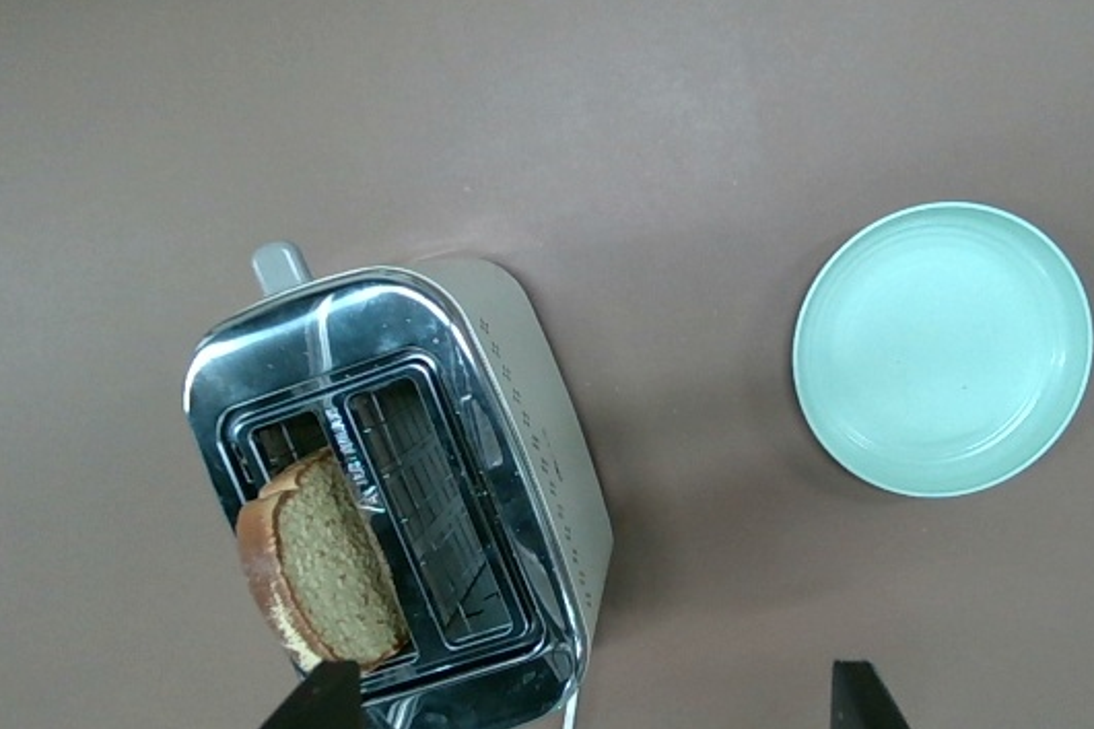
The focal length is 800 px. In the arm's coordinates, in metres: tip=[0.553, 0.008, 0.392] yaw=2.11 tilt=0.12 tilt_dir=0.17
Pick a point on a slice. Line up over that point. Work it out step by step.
Slice: pixel (310, 552)
Where the gripper would land: (660, 348)
Offset right in the picture ≈ -0.159 m
Offset up in the picture ≈ -0.060 m
Picture right, in the arm's axes = (cos(yaw), sin(yaw)) = (cos(2.11), sin(2.11)) = (-0.513, 0.858)
Picture up, in the arm's axes = (-sin(yaw), cos(yaw)) = (-0.858, -0.513)
Move = offset right × picture right + offset up × picture up = -0.159 × (-0.513, 0.858) + (-0.060) × (-0.858, -0.513) = (0.133, -0.106) m
Goal = tip + move = (0.553, 0.008) + (0.133, -0.106) = (0.686, -0.098) m
Length of the move = √(0.133² + (-0.106)²) = 0.170 m
Lined up before moving (within 0.02 m)? 0.170 ≥ 0.02, so no
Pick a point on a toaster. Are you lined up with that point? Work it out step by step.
Toaster: pixel (417, 367)
Where the gripper would land: (660, 348)
Offset right in the picture ≈ -0.109 m
Offset up in the picture ≈ 0.024 m (as if seen from straight overhead; perspective puts the point's pixel below the landing spot)
Picture right, in the arm's axes = (cos(yaw), sin(yaw)) = (cos(2.11), sin(2.11)) = (-0.513, 0.858)
Picture up, in the arm's axes = (-sin(yaw), cos(yaw)) = (-0.858, -0.513)
Move = offset right × picture right + offset up × picture up = -0.109 × (-0.513, 0.858) + 0.024 × (-0.858, -0.513) = (0.035, -0.106) m
Goal = tip + move = (0.553, 0.008) + (0.035, -0.106) = (0.588, -0.098) m
Length of the move = √(0.035² + (-0.106)²) = 0.112 m
Lined up (within 0.02 m)? 0.112 ≥ 0.02, so no
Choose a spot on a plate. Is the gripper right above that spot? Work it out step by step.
Plate: pixel (942, 336)
Where the gripper would land: (660, 348)
Offset right in the picture ≈ 0.192 m
Offset up in the picture ≈ 0.007 m
Picture right, in the arm's axes = (cos(yaw), sin(yaw)) = (cos(2.11), sin(2.11)) = (-0.513, 0.858)
Picture up, in the arm's axes = (-sin(yaw), cos(yaw)) = (-0.858, -0.513)
Move = offset right × picture right + offset up × picture up = 0.192 × (-0.513, 0.858) + 0.007 × (-0.858, -0.513) = (-0.105, 0.161) m
Goal = tip + move = (0.553, 0.008) + (-0.105, 0.161) = (0.448, 0.169) m
Length of the move = √((-0.105)² + 0.161²) = 0.192 m
Lined up (within 0.02 m)? 0.192 ≥ 0.02, so no
